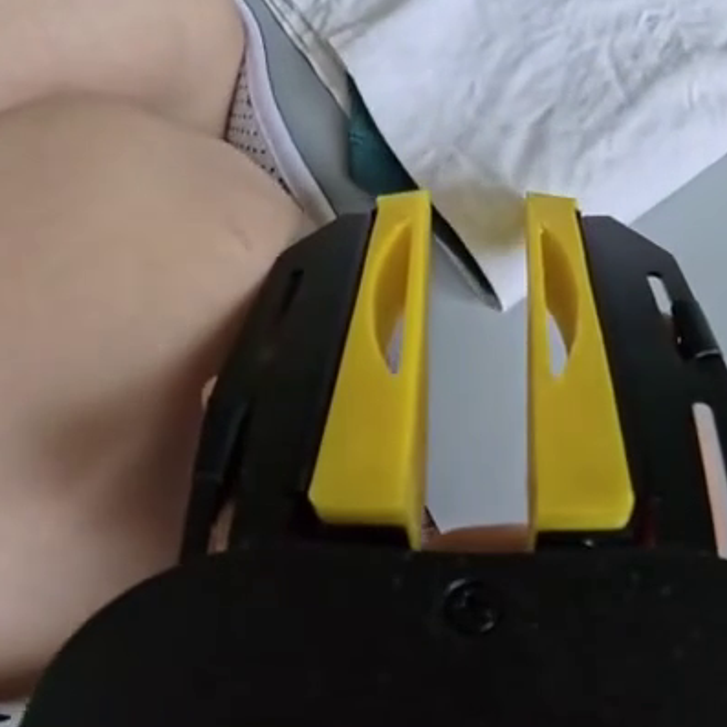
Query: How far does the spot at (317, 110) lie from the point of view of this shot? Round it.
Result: ~33 cm.
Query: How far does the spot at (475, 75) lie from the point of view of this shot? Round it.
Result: ~31 cm.
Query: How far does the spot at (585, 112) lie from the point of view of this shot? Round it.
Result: ~28 cm.
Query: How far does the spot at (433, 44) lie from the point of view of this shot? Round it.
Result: ~32 cm.
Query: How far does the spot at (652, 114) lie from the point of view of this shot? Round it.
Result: ~26 cm.
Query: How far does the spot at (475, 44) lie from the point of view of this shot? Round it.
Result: ~31 cm.
